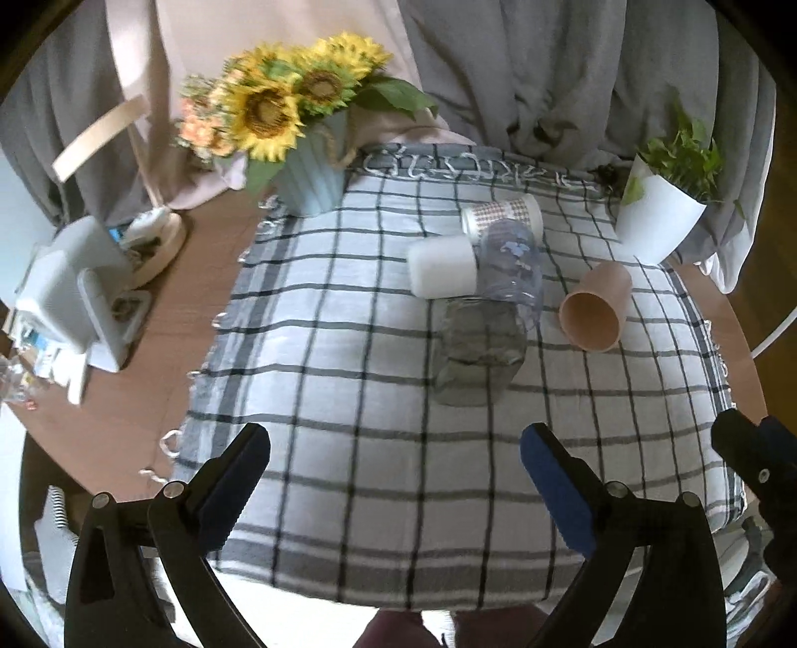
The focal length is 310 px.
1. To slide the pink cup at [593, 311] to the horizontal centre of the photo, which way should it move, right or left?
Left.
2. If you cut the photo vertically between the pink cup at [593, 311] and the white cup at [441, 264], would the white cup at [441, 264] be on the right-hand piece?
No.
